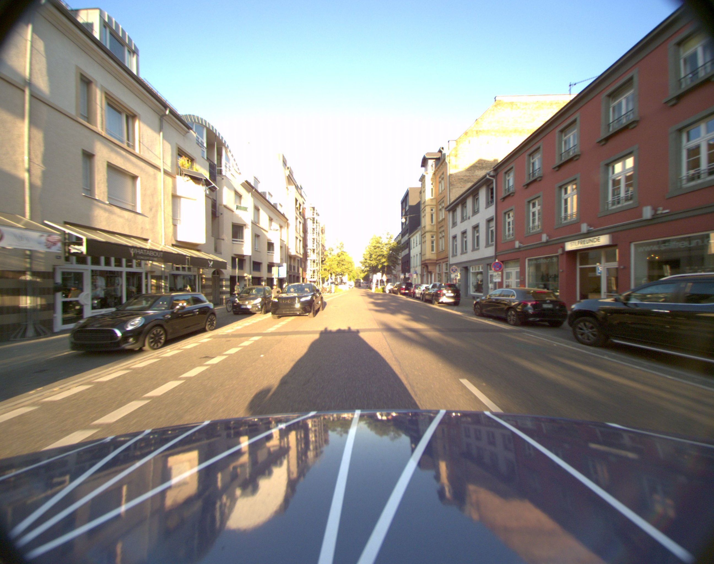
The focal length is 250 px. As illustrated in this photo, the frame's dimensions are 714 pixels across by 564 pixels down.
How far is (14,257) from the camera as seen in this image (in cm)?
719

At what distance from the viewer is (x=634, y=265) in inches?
363

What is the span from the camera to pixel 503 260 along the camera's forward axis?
17316 mm

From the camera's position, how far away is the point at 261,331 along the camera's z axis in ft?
30.6

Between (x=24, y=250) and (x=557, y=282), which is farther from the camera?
(x=557, y=282)

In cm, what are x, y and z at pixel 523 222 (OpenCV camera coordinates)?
(1006, -379, 1531)

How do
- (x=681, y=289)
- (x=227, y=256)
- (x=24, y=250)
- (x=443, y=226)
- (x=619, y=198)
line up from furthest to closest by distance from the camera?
(x=443, y=226) → (x=227, y=256) → (x=619, y=198) → (x=24, y=250) → (x=681, y=289)

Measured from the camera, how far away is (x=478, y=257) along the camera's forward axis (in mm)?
21038

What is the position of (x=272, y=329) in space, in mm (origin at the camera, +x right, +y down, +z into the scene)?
(-3309, 1708, 9636)

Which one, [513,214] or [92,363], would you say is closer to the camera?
[92,363]

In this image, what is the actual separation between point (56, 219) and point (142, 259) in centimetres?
245

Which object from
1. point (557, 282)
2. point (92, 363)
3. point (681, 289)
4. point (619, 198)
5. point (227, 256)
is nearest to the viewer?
point (681, 289)

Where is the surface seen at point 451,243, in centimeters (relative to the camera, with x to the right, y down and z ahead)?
(1001, -450, 2711)

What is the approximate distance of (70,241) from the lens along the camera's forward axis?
8823mm

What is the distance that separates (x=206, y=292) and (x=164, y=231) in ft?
15.5

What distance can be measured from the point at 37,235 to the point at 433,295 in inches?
733

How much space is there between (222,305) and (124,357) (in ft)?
43.1

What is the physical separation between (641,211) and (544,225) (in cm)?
462

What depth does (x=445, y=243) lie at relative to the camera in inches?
1130

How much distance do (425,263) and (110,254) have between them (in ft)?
98.2

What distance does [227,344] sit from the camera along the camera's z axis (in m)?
7.35

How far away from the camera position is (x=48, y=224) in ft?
26.1

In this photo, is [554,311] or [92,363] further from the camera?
[554,311]
